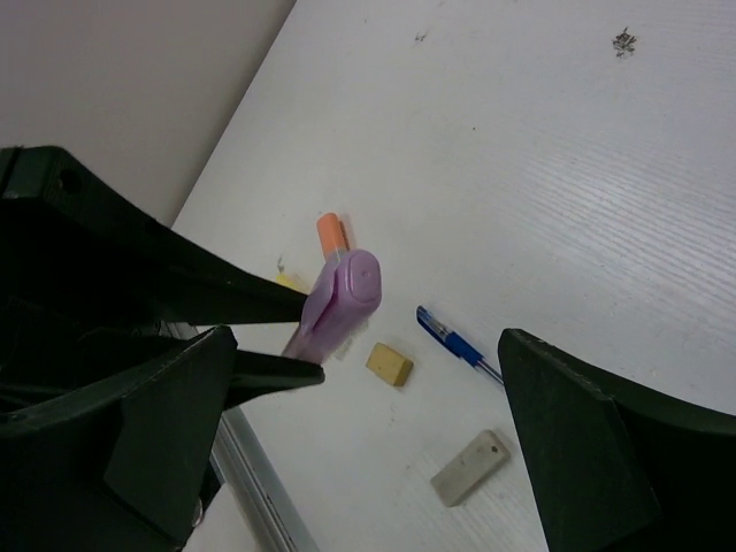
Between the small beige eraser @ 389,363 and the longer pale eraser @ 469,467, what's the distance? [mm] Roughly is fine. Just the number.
95
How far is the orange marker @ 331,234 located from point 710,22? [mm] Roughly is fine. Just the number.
307
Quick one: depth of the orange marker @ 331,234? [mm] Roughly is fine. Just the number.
422
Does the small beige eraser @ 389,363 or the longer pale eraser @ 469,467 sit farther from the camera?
small beige eraser
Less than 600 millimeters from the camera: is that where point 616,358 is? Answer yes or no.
yes
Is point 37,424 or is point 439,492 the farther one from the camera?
point 439,492
